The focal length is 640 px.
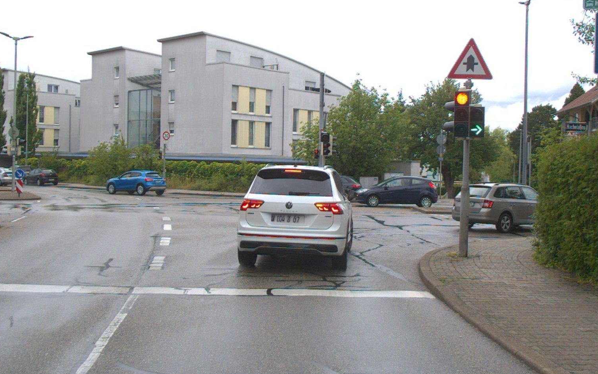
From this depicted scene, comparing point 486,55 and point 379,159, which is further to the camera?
point 379,159

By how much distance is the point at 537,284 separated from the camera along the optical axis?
29.1 ft

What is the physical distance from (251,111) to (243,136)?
255 cm

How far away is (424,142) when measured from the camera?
63.9 metres

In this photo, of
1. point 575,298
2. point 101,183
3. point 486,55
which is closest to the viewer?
point 575,298

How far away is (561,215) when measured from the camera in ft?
33.5

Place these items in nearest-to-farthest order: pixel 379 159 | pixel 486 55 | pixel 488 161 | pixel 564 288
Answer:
pixel 564 288, pixel 486 55, pixel 379 159, pixel 488 161

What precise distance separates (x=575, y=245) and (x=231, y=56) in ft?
162

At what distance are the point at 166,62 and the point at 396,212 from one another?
37585mm

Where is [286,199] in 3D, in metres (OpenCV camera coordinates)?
(-0.19, 0.18, 9.65)

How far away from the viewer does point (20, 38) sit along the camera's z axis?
3707 centimetres

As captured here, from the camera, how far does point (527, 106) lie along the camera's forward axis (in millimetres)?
27938

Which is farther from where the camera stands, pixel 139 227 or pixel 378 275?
pixel 139 227

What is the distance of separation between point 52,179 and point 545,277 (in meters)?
51.9

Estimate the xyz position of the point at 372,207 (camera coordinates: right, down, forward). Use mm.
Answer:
(3270, 867, 28401)

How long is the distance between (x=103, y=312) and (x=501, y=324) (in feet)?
13.7

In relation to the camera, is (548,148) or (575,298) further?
(548,148)

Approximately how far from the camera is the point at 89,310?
6.94 meters

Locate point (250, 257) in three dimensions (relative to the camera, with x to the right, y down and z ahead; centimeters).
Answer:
(-75, 103, 979)

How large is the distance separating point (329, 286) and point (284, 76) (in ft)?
166

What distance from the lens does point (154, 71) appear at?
65403mm

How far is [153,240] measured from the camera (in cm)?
1366

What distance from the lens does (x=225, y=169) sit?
44873mm
